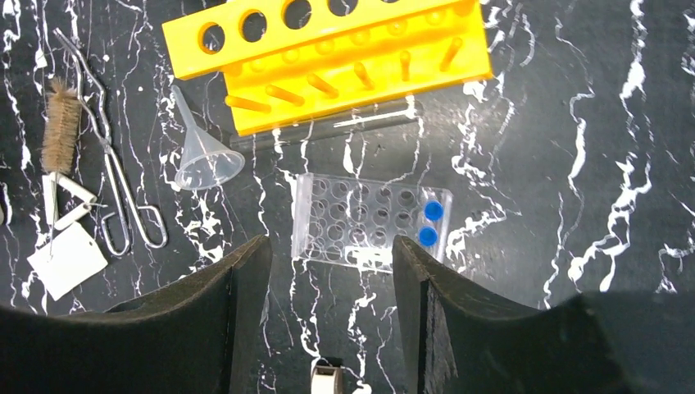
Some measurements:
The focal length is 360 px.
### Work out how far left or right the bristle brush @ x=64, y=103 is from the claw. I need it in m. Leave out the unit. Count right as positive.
-0.279

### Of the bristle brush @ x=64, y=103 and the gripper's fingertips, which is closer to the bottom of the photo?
The gripper's fingertips.

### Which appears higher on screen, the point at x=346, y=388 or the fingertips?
The fingertips.

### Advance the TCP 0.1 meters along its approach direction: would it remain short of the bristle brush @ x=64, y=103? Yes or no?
Yes.

